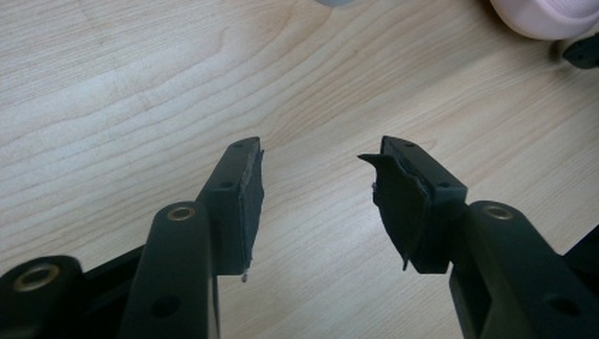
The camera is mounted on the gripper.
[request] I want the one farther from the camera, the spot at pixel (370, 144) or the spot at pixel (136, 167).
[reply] The spot at pixel (370, 144).
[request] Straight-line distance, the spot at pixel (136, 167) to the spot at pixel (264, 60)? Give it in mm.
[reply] 104mm.
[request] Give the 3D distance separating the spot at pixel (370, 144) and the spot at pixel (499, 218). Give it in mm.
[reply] 142mm.
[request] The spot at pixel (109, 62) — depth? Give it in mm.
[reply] 180mm.
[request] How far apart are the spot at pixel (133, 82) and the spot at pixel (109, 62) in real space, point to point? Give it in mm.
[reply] 18mm.
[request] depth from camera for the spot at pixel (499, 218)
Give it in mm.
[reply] 72mm.
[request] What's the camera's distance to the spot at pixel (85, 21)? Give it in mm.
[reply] 180mm.
